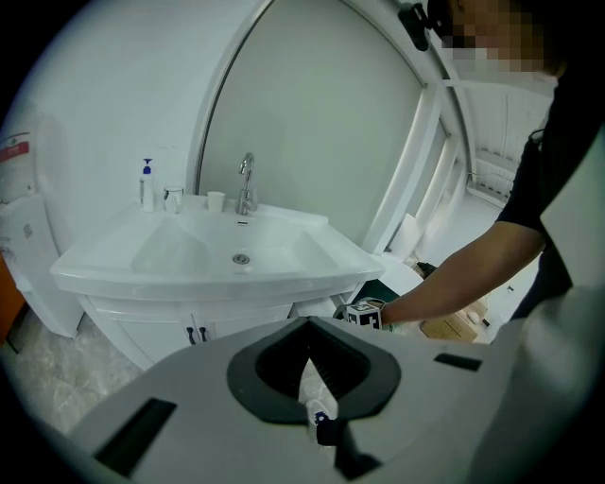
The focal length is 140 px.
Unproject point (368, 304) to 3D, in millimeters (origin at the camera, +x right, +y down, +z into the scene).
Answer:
(177, 170, 362)

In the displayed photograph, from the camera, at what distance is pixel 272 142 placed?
2.252ft

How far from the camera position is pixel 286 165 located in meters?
0.794

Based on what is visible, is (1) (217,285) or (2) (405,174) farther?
(2) (405,174)

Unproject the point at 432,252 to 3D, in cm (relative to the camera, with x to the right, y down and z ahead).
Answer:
(285.3, 19.4, 256.7)

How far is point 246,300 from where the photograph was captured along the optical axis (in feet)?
1.093

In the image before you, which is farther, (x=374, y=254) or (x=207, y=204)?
(x=374, y=254)

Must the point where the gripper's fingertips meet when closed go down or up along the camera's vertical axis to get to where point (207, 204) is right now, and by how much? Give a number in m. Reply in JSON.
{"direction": "up", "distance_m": 0.223}

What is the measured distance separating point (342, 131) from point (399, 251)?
2003mm

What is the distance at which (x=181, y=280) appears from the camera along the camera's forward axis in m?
0.209

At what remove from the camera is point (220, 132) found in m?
0.548

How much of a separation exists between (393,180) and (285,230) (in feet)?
4.224

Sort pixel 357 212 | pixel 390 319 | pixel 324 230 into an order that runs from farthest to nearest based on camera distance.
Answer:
pixel 357 212, pixel 324 230, pixel 390 319

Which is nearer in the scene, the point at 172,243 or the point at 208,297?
the point at 208,297

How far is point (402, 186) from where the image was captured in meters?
1.193

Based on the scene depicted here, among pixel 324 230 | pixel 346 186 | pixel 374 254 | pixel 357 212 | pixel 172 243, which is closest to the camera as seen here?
pixel 172 243

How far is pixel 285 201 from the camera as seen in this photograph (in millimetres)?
915

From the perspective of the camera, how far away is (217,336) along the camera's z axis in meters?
0.366

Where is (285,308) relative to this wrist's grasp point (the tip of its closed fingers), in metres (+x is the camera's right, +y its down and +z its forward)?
(-0.069, 0.158, 0.331)

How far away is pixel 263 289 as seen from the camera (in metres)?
0.300

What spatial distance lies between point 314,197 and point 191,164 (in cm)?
76.3

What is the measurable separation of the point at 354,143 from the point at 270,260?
1.000 metres

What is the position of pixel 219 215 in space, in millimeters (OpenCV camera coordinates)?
(-353, -121, 538)

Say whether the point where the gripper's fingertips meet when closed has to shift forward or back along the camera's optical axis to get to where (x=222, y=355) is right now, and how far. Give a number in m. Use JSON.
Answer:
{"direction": "back", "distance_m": 0.058}

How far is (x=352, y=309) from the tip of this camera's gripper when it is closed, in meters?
0.282

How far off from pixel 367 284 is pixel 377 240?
78.4cm

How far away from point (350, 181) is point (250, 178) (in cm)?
80.5
